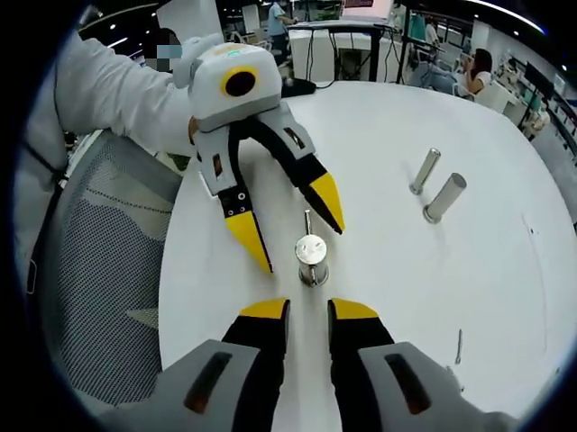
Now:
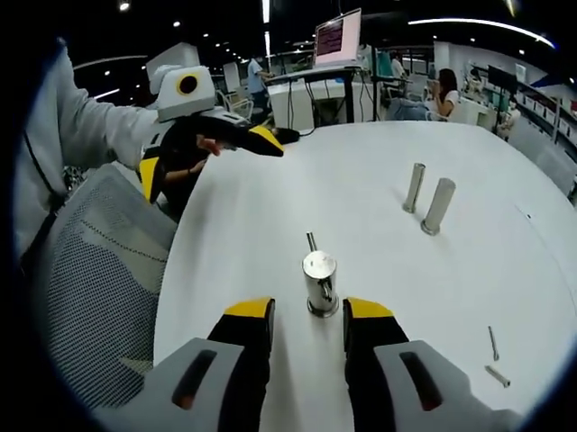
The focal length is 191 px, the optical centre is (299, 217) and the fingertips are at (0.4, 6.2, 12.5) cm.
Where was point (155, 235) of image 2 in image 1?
[157, 189]
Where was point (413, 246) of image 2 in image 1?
[411, 234]
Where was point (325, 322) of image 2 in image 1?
[313, 291]
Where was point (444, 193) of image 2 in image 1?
[453, 190]
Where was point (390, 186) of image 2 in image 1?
[401, 162]
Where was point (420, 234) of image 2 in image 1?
[421, 220]
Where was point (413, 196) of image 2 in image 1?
[422, 178]
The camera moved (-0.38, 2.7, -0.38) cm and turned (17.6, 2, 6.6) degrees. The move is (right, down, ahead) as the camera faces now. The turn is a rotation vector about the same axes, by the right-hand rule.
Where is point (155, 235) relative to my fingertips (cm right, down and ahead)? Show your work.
Same point in image 1: (157, 189)
Lens distortion: too large to triangulate
Depth by eye ≈ 23.1 cm
Right of the camera ≈ -22.2 cm
Down from the camera ≈ 2.8 cm
From the fingertips = (right, down, depth) − fingertips = (-22.2, 2.8, 23.1) − (0.4, 6.2, 12.5) = (-22.6, -3.4, 10.6) cm
Between the fingers? no
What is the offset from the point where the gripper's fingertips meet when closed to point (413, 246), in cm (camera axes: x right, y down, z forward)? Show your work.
Same point in image 1: (411, 234)
Lens distortion: too large to triangulate
Depth by eye ≈ 17.3 cm
Right of the camera ≈ 11.9 cm
Down from the camera ≈ 3.0 cm
From the fingertips = (right, down, depth) − fingertips = (11.9, 3.0, 17.3) − (0.4, 6.2, 12.5) = (11.5, -3.2, 4.8) cm
Between the fingers? no
